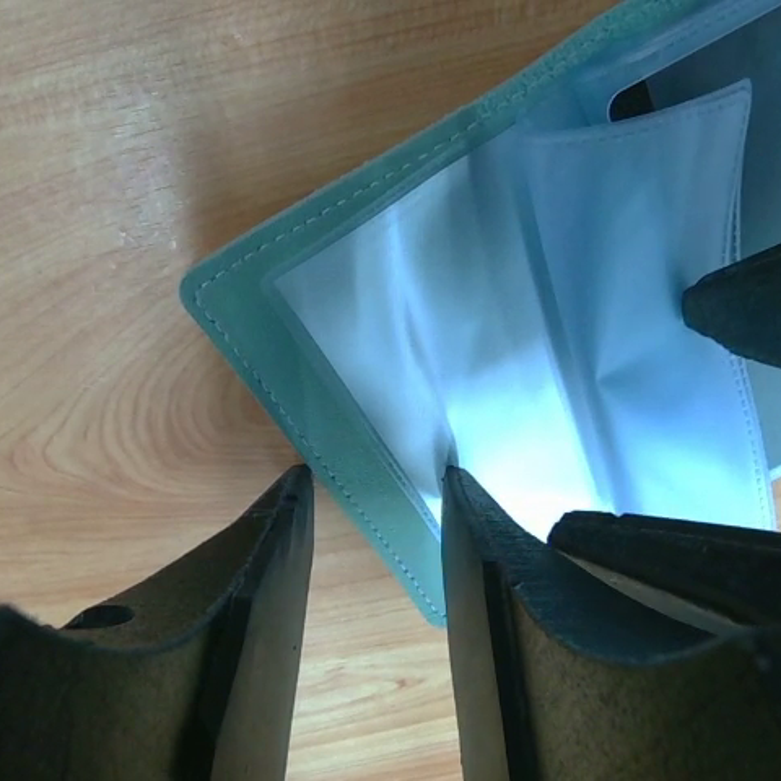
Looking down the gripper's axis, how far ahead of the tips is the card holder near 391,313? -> Approx. 0.012 m.
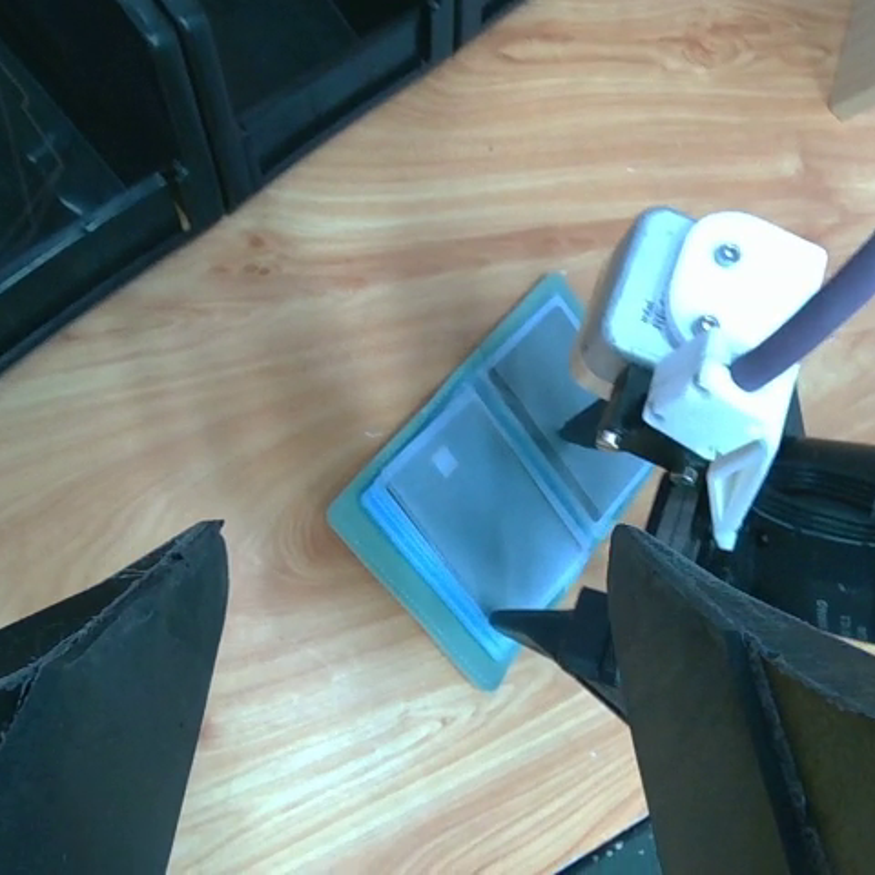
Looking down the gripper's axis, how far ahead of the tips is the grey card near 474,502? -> Approx. 0.103 m.
